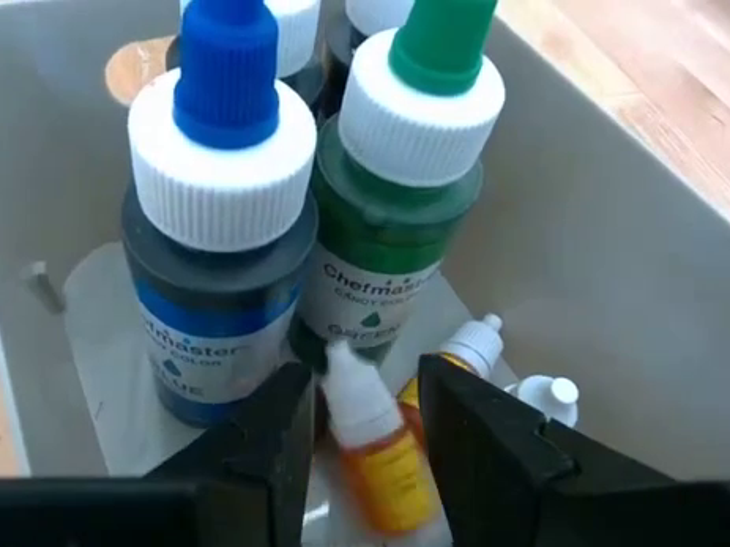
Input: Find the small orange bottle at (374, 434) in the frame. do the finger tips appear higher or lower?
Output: Higher
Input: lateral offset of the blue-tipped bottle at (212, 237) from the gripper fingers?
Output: 2.7 cm to the left
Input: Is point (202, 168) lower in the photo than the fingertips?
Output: No
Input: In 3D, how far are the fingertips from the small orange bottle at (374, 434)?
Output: 2.4 cm
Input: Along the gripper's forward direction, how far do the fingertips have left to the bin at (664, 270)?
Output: 1.3 cm
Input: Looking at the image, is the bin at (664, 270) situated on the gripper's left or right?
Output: Right
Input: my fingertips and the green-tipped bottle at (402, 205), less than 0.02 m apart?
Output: No
